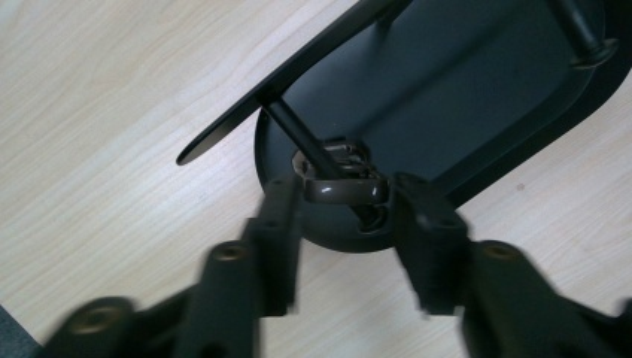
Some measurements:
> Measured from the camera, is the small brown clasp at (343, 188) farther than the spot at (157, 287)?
no
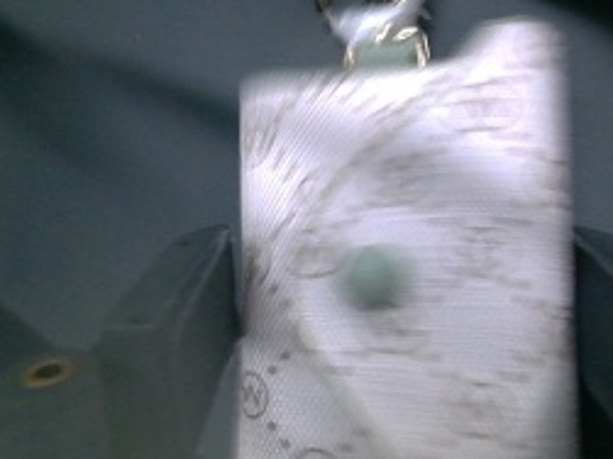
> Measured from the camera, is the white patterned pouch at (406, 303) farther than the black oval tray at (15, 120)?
no
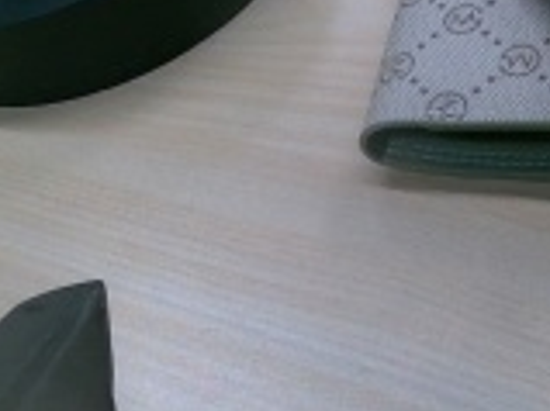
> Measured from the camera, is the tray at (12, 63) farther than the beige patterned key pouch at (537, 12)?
yes
